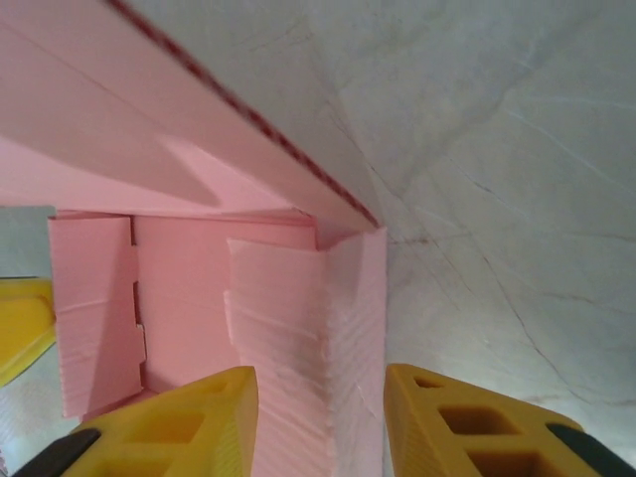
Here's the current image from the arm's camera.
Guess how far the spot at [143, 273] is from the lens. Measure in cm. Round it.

about 21 centimeters

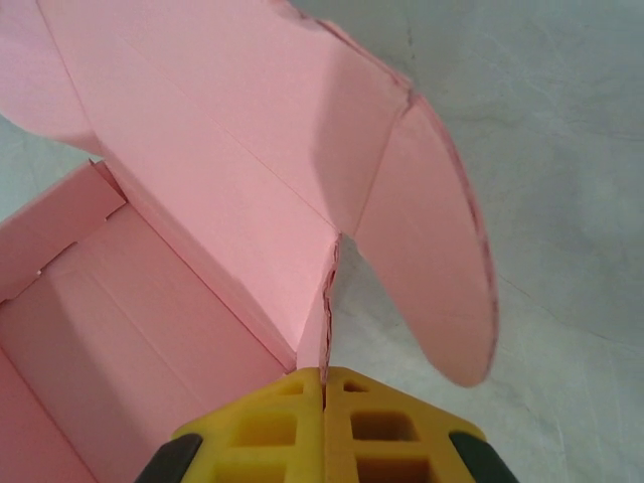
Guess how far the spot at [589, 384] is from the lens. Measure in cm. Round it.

about 17 centimeters

